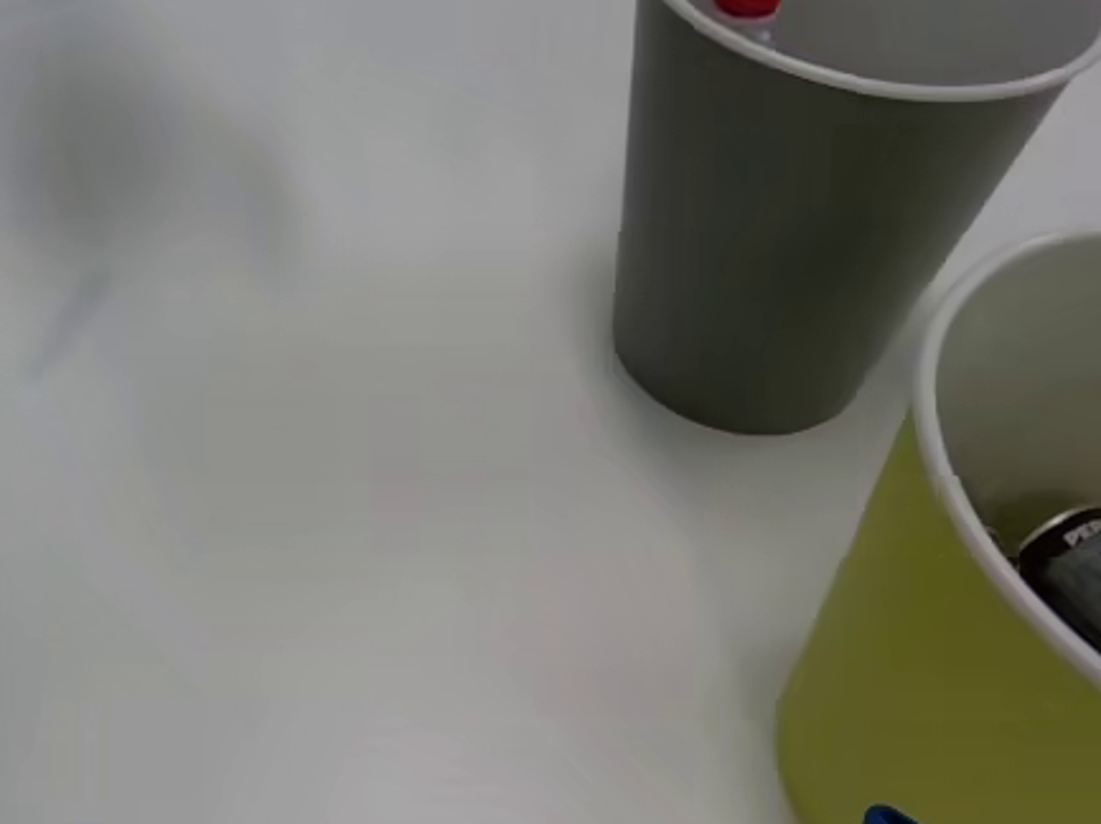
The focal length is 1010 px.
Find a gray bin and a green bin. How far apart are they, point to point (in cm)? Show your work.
Gray bin: at (771, 255), depth ≈ 45.3 cm
Green bin: at (901, 682), depth ≈ 32.1 cm
Gap in the image plane ≈ 17.9 cm
Depth gap = 45.3 − 32.1 = 13.2 cm
Straight-line distance = √(gap in the image plane² + depth gap²) = √(17.9² + 13.2²) = 22.2 cm
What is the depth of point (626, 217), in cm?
52.9
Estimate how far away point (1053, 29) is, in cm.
44.9
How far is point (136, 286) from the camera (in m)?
0.591
